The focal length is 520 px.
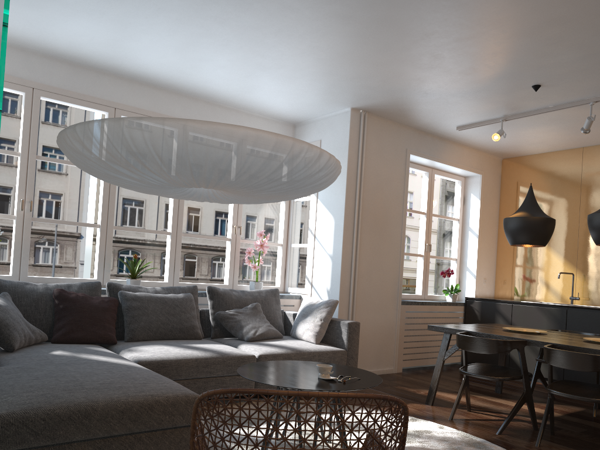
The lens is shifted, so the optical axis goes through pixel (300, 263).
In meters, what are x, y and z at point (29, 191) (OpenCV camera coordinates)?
(-2.29, -0.61, 4.38)

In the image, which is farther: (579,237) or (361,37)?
(579,237)

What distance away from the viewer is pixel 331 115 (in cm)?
558

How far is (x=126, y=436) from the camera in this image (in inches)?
95.3

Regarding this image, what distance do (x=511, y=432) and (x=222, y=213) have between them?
51.8 metres

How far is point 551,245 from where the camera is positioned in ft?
21.3

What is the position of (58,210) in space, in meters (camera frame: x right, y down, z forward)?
(-25.00, -5.52, 53.60)

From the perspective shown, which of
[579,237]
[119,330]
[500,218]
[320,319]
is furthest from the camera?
[500,218]

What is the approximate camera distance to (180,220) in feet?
17.1

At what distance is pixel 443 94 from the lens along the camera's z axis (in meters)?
4.79

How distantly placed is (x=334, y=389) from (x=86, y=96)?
358 cm

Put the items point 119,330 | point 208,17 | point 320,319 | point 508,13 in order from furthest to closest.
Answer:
point 320,319
point 119,330
point 208,17
point 508,13

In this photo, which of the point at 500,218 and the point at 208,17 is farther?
the point at 500,218

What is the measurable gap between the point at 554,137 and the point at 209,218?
163 ft

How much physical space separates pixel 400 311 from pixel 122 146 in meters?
4.25

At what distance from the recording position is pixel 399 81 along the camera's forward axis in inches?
179

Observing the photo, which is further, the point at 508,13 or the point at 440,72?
the point at 440,72

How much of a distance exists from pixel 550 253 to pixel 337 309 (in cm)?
305

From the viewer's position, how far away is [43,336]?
3645 mm

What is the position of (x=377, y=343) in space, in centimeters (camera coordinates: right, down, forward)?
(84, 86, 566)

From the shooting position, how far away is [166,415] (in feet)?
8.23

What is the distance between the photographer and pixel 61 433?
222cm

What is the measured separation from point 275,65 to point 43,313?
270 centimetres
